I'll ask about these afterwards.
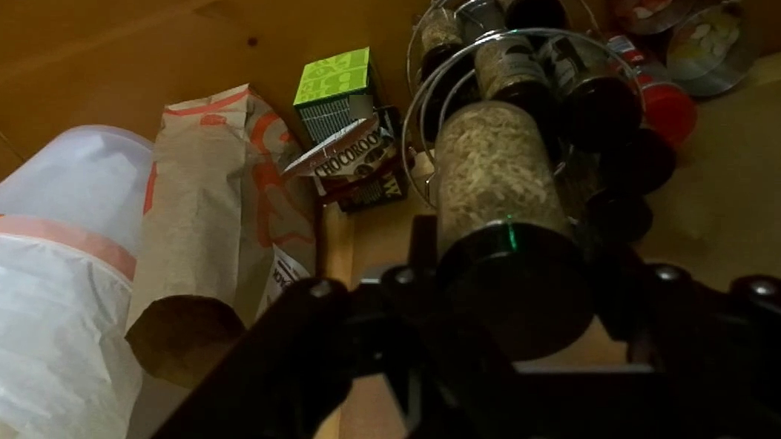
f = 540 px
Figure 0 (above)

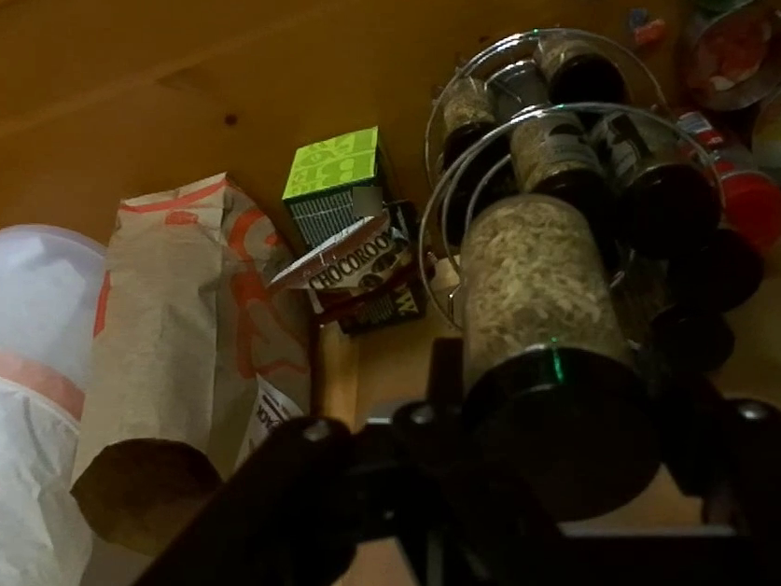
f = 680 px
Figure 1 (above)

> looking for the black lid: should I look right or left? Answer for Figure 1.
Right.
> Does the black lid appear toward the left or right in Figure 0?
Right.
